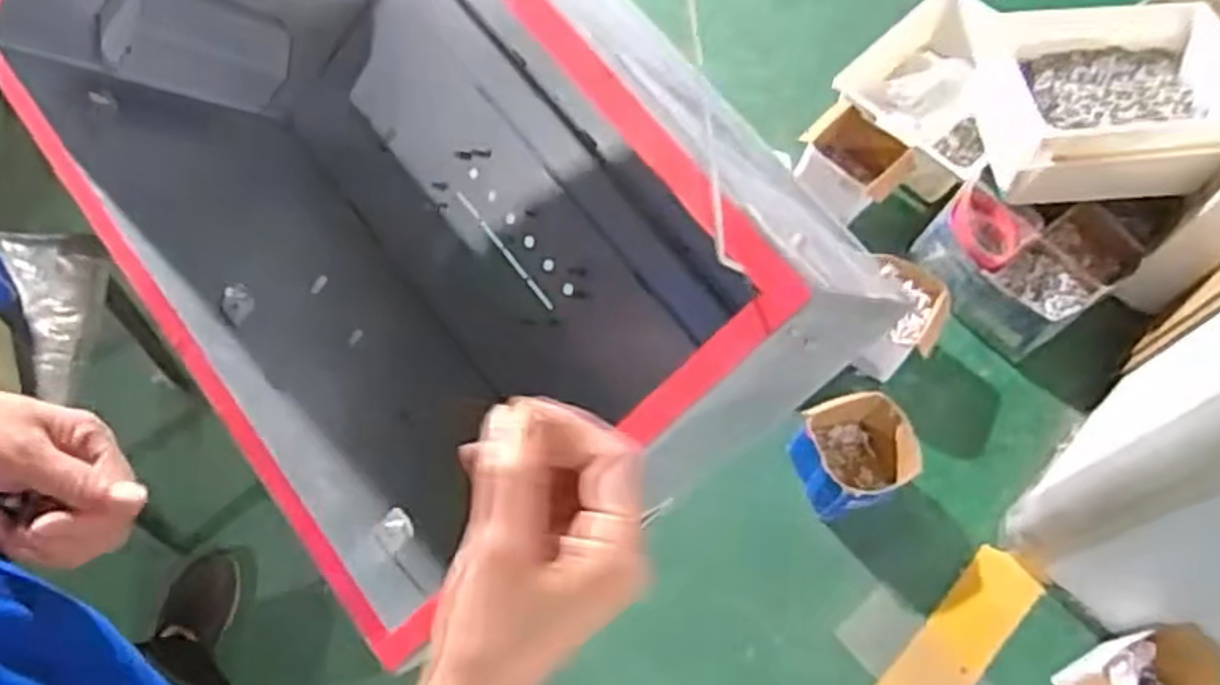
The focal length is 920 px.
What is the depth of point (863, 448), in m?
1.34
